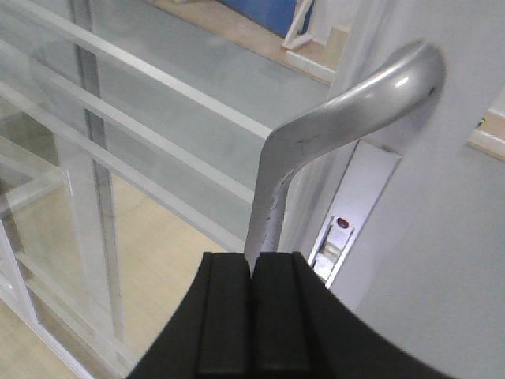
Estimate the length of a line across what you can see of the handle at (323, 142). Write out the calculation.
Real size ≈ 14.7 cm
Opposite edges: (251, 211), (429, 42)
Size in pixels = √((429 - 251)² + (211 - 42)²) = 245 px
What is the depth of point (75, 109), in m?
0.441
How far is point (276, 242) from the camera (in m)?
0.279
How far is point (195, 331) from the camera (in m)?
0.082
